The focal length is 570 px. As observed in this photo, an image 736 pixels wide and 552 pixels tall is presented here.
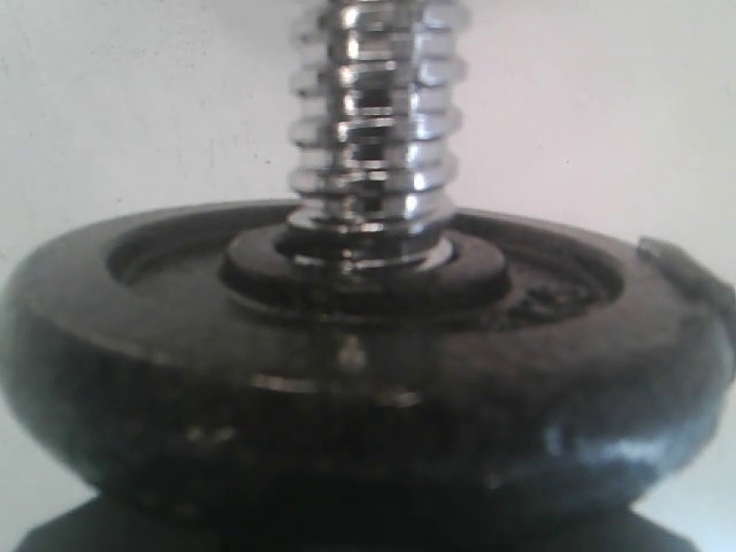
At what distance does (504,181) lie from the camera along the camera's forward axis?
6.26 inches

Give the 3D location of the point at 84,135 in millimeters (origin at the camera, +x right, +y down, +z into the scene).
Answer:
(-66, -27, 133)

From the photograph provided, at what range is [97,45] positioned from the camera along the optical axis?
12.8cm

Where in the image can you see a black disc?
(368,380)

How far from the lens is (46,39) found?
4.97 inches

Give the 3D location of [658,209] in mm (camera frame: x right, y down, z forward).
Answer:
(87, -12, 171)

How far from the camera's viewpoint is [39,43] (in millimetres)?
126

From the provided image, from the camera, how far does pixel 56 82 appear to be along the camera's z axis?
0.129m

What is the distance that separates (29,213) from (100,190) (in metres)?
0.016

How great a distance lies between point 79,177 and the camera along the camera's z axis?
0.442 feet

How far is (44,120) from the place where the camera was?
13.0 cm

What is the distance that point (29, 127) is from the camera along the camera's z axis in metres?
0.130
